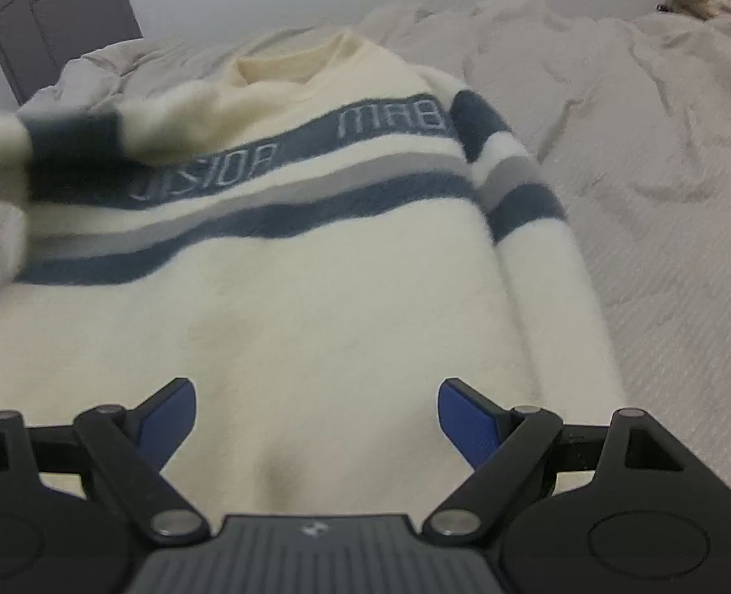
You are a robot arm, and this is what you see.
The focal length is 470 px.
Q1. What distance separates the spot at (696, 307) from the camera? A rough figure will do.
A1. 232 mm

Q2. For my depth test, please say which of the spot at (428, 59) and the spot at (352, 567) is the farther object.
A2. The spot at (428, 59)

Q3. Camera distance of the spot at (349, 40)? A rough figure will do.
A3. 490 mm

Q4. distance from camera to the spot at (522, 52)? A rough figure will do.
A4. 499 mm

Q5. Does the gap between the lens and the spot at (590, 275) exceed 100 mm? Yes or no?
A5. Yes

